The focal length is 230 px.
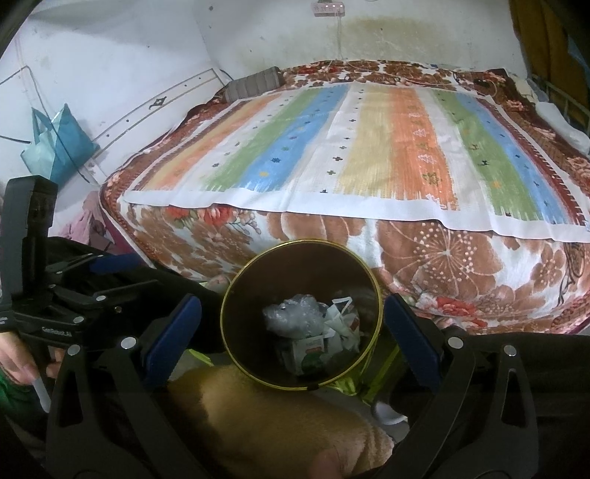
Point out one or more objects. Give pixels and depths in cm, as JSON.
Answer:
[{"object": "bin", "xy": [234, 295], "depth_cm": 36.9}, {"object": "printed cartons", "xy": [310, 351], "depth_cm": 44.0}]

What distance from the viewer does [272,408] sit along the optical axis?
238mm

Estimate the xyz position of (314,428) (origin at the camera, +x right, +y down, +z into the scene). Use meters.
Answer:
(0.025, 0.238, 0.213)

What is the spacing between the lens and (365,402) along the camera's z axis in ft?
1.83

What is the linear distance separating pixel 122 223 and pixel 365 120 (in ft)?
3.04

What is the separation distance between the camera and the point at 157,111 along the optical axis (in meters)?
1.02

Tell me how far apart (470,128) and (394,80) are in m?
0.60

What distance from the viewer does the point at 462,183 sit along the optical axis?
322 mm

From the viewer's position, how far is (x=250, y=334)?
398mm

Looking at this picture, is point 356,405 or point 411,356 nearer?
point 411,356

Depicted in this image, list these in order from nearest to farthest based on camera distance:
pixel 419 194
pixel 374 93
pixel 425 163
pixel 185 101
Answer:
pixel 419 194
pixel 425 163
pixel 374 93
pixel 185 101

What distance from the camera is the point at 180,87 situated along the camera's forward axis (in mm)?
1110

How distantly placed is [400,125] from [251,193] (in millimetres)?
429

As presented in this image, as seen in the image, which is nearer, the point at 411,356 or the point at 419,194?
the point at 411,356

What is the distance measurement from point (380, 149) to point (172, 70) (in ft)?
4.82

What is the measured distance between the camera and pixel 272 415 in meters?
0.23

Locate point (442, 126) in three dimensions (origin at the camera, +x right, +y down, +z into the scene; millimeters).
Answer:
(406, -308, 472)

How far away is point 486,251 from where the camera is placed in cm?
25.0
